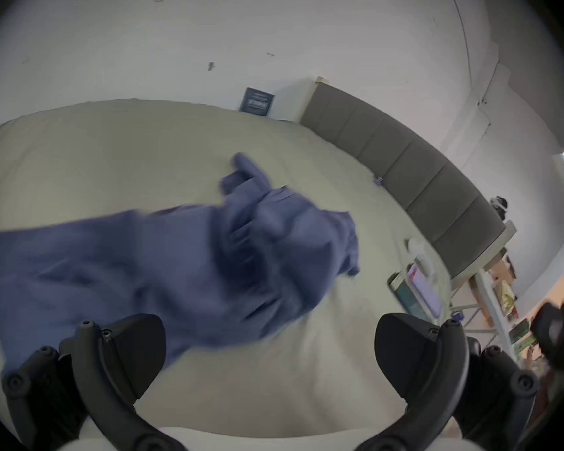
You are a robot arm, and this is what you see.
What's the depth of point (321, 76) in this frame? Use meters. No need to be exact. The depth of point (321, 76) is 0.91 meters.
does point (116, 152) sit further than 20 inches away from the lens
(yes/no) No.
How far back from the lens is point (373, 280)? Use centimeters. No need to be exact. The distance between the lens and point (373, 280) is 33 centimeters.
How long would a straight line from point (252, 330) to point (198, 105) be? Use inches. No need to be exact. The estimated distance from point (198, 105) to point (252, 330) is 33 inches.
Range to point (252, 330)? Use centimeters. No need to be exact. In camera coordinates, point (252, 330) has a depth of 17 centimeters.
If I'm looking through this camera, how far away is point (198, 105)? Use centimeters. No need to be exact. The range from the camera to point (198, 105) is 64 centimeters.
